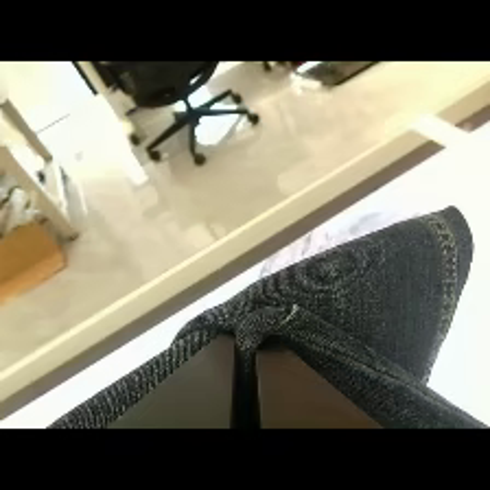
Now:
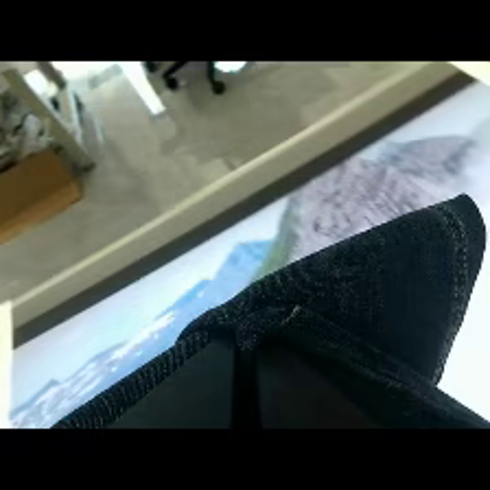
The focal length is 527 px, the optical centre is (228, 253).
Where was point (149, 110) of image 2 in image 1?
[132, 181]
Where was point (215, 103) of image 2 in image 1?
[196, 174]
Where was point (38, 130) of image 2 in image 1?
[24, 203]
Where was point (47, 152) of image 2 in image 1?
[32, 224]
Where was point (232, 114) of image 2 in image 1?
[213, 184]
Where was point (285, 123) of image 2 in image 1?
[263, 192]
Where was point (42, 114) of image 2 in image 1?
[29, 187]
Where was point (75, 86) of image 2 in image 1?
[61, 159]
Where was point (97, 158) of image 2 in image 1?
[81, 228]
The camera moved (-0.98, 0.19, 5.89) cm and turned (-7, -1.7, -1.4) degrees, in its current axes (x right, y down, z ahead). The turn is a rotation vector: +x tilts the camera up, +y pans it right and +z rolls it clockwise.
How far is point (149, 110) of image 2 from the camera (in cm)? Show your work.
Same point in image 1: (132, 181)
Lens distortion: small
Corrected for the turn = (132, 181) rotated by (7, 1.7, 1.4) degrees = (149, 112)
Parallax in y = 112 − 110 = 2 px, too small to triangulate
Depth ≈ 321.7 cm
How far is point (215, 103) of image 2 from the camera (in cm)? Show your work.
Same point in image 1: (196, 174)
Lens distortion: small
Corrected for the turn = (196, 174) rotated by (7, 1.7, 1.4) degrees = (214, 106)
Parallax in y = 106 − 103 = 3 px, too small to triangulate
Depth ≈ 294.8 cm
